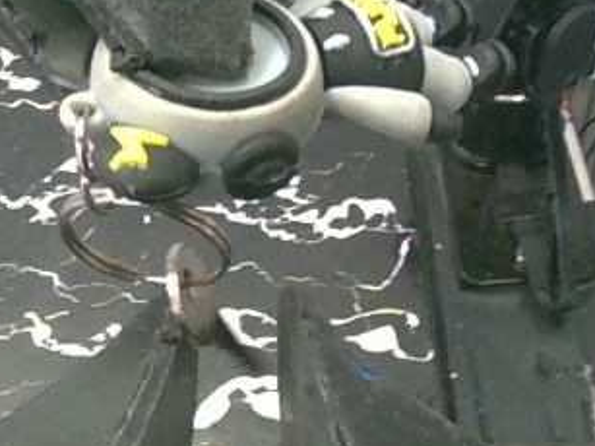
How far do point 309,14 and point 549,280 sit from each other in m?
0.341

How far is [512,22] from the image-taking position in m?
0.362

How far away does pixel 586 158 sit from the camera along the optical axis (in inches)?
18.80

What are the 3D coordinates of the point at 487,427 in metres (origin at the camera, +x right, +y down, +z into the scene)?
(0.086, 0.093, 0.389)

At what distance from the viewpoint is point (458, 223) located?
44.7 cm

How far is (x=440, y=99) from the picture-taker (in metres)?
0.106

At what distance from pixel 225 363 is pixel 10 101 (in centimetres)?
24.9

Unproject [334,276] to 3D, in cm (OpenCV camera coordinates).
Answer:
(1.9, 2.8, 44.1)

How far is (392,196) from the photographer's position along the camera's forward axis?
46.9cm

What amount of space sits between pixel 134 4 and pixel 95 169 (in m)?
0.018

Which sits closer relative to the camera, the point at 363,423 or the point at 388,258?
the point at 363,423

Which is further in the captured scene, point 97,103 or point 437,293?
point 437,293

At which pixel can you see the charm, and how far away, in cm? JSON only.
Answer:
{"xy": [216, 109], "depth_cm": 8.9}

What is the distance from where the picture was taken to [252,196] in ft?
0.311

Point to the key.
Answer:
(183, 293)

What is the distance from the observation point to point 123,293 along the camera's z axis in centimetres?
44.4

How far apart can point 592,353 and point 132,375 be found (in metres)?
0.346

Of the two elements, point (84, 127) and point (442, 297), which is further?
point (442, 297)

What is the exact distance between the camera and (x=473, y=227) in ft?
1.462
